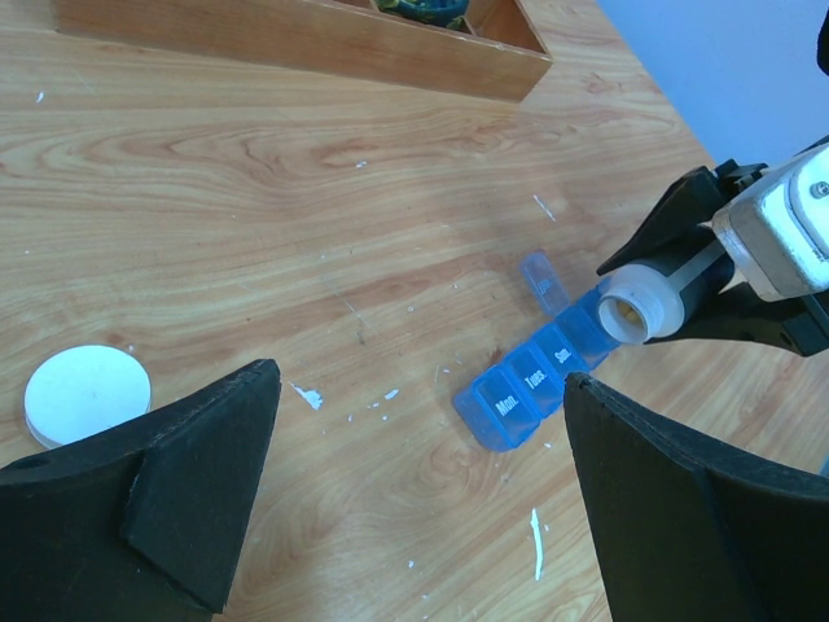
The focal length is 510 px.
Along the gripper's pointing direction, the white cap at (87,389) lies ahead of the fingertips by 12 millimeters.
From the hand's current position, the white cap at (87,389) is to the left.
